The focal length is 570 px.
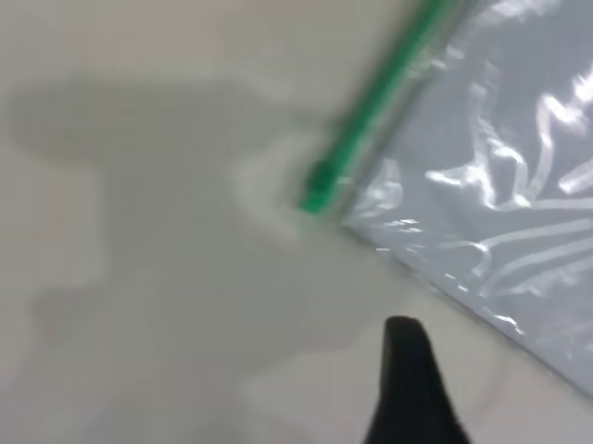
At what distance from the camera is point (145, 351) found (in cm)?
23.8

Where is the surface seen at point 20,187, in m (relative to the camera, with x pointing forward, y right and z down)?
(0.218, -0.107, -0.016)

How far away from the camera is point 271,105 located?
235 millimetres

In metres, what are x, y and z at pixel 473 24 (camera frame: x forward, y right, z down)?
(0.251, 0.075, -0.090)

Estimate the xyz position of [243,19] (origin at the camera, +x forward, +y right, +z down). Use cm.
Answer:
(22.8, -2.4, -8.4)

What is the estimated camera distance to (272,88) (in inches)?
9.21

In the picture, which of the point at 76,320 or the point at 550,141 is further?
the point at 550,141

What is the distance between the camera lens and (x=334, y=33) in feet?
0.775

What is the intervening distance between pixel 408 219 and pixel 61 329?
0.502 ft

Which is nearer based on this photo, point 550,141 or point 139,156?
point 139,156

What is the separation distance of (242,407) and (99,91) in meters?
0.145

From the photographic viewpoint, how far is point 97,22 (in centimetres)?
21.5

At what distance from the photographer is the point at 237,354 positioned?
0.248 m

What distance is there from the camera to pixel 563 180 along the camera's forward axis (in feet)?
0.889

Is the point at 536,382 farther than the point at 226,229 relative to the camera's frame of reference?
Yes

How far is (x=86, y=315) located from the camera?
23.1 centimetres

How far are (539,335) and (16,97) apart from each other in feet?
0.832

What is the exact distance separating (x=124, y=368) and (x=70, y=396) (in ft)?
0.077

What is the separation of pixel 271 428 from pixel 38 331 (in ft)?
0.351

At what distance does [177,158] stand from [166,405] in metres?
0.105

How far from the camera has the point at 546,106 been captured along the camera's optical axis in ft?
0.866
